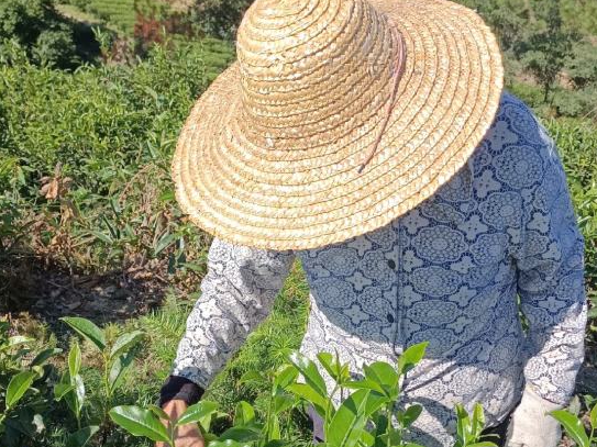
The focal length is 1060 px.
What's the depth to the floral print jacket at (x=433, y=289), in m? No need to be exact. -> 1.49 m.
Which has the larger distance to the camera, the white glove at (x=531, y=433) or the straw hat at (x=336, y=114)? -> The white glove.
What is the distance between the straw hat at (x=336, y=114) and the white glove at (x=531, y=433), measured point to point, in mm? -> 577 mm.
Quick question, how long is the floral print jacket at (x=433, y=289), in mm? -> 593 mm.
